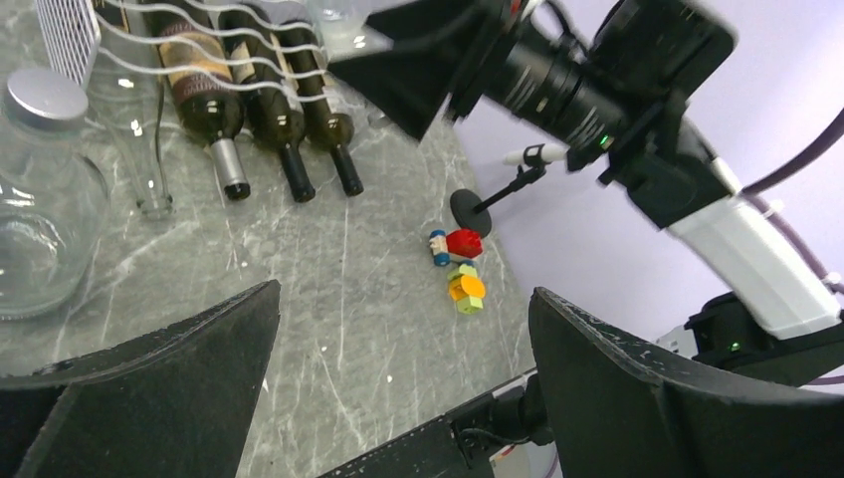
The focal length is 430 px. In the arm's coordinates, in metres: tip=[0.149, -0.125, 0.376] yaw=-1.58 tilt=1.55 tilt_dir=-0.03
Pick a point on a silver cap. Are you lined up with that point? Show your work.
Silver cap: pixel (45, 100)
Going straight down, the gripper lands at: (120, 449)
Gap right in the image: about -0.137 m
Gap up in the image: about 0.113 m
Image right, in the arm's axes = (cos(yaw), sin(yaw)) = (cos(-1.58), sin(-1.58)) = (-0.009, -1.000)
Image up, in the arm's axes = (-sin(yaw), cos(yaw)) = (1.000, -0.009)
Move = gap right * image right + gap up * image up = -0.137 * (-0.009, -1.000) + 0.113 * (1.000, -0.009) = (0.114, 0.136) m
New position = tip + move = (0.149, -0.125) + (0.114, 0.136) = (0.263, 0.011) m
Length of the move = sqrt(0.114^2 + 0.136^2) = 0.177 m
Lined up (within 0.02 m)? 0.177 >= 0.02, so no
